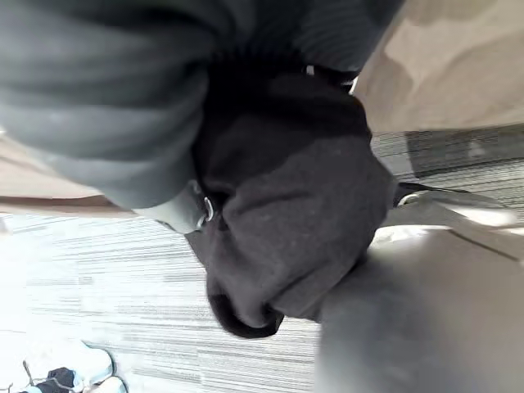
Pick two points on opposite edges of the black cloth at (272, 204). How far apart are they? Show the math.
True size: about 7.5 cm
Edge pixels: (209, 196), (381, 220)
Apparent size = sqrt((381 - 209)^2 + (220 - 196)^2) = 174 px
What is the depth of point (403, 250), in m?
0.168
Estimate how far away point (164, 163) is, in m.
0.076
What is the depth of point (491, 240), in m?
0.158
